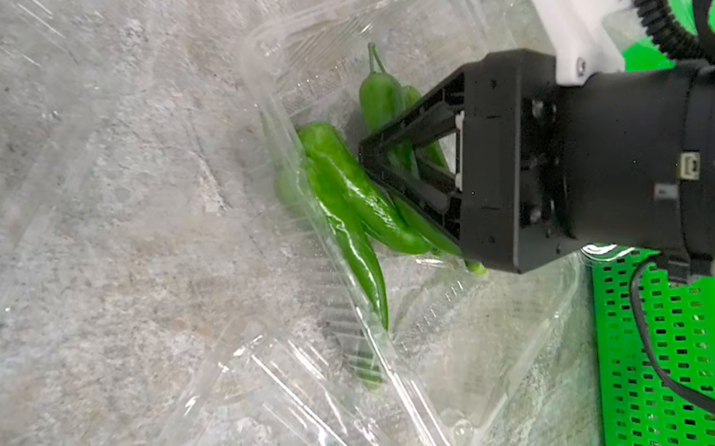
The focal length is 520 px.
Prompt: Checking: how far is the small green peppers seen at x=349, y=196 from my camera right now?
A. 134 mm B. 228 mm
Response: B.

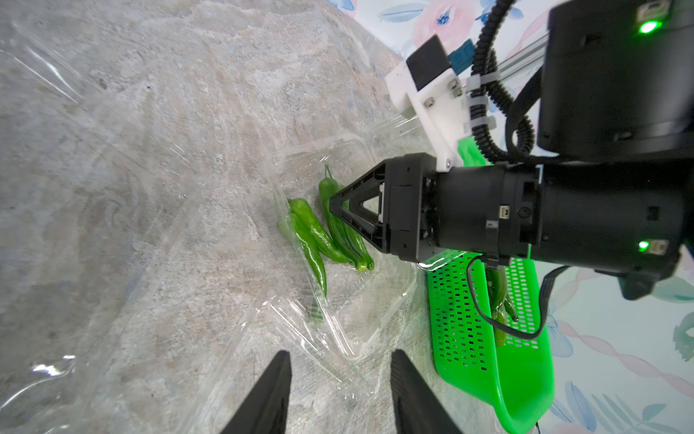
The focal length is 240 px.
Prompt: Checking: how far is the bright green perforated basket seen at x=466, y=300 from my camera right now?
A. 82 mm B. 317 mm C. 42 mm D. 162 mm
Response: B.

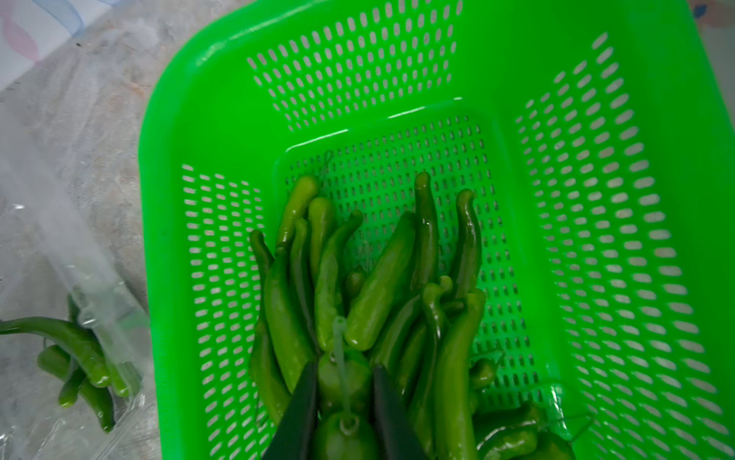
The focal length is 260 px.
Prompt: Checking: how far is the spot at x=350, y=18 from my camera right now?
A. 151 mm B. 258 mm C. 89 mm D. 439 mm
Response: A.

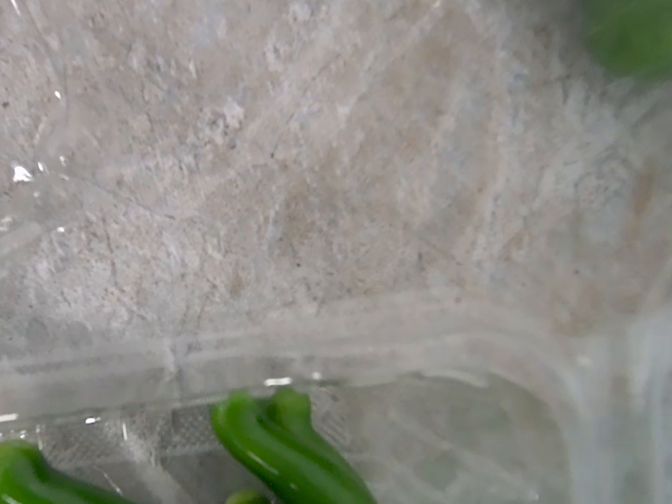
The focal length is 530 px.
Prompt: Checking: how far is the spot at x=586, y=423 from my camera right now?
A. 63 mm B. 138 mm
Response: B.

